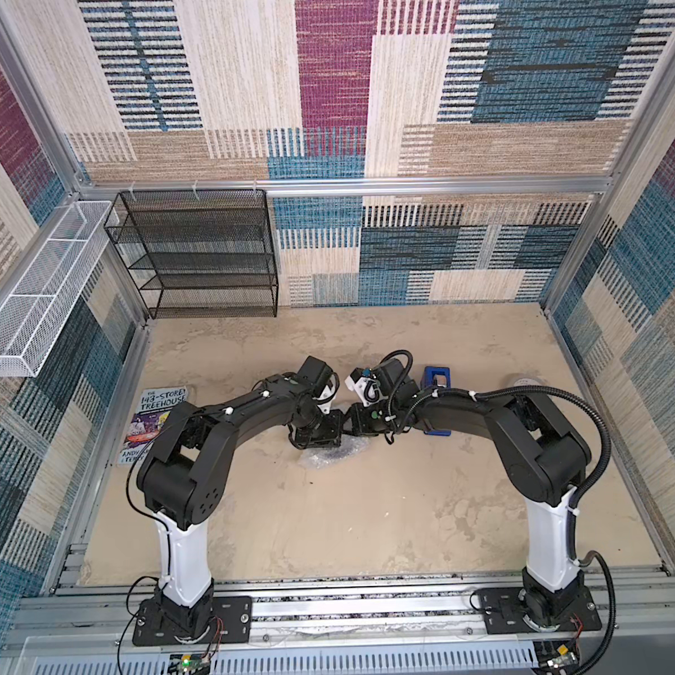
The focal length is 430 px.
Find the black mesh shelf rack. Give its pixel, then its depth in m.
(208, 253), 1.126 m
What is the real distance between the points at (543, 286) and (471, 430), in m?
0.775
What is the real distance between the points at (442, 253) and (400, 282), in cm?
13.9
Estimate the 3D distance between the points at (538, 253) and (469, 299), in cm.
21.9
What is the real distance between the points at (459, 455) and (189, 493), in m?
0.640
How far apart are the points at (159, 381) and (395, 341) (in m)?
0.626
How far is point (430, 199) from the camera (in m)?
1.017
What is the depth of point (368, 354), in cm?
113.4
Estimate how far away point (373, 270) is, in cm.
118.2
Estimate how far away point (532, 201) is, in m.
1.021
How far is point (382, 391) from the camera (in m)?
0.840
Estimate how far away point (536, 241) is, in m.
1.110
